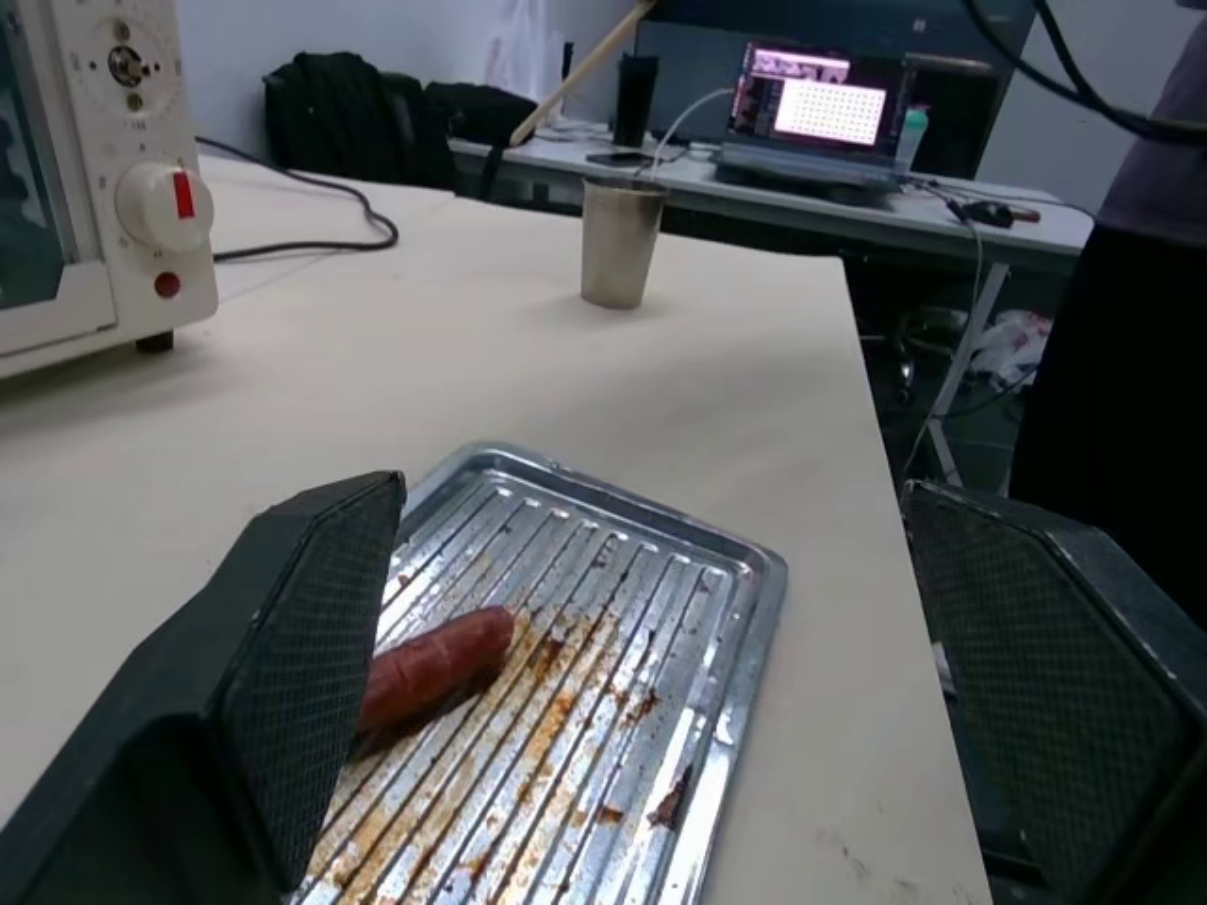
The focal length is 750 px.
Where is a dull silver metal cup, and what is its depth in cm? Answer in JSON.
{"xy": [623, 208], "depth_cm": 51.3}
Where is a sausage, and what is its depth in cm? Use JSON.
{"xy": [412, 677], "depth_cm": 20.1}
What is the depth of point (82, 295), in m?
0.326
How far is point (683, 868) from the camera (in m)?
0.178
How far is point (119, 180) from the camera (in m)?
0.321
